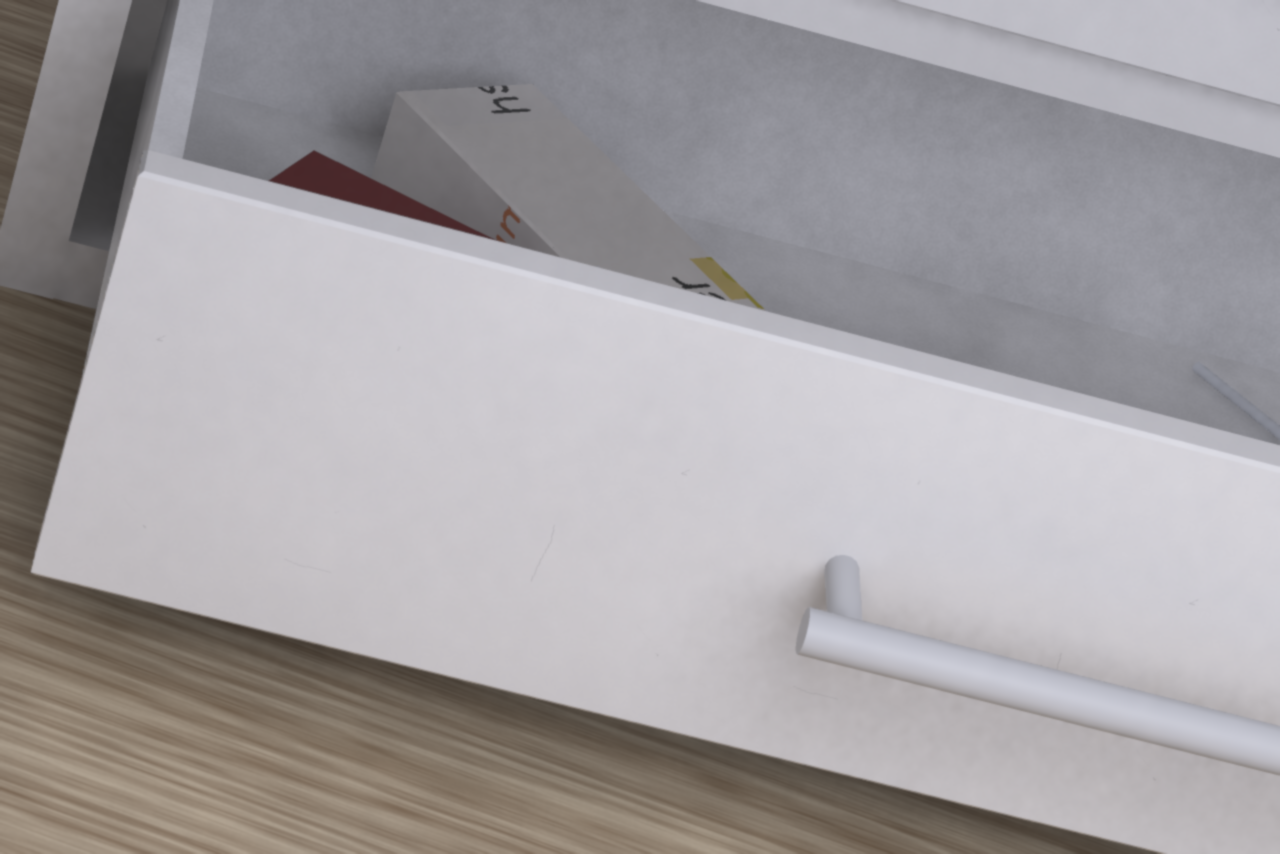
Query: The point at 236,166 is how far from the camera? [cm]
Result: Roughly 127.7 centimeters.
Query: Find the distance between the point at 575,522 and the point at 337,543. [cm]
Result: Roughly 5.5 centimeters.
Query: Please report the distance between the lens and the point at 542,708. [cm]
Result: Roughly 113.7 centimeters.
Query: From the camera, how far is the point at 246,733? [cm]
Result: Roughly 109.3 centimeters.
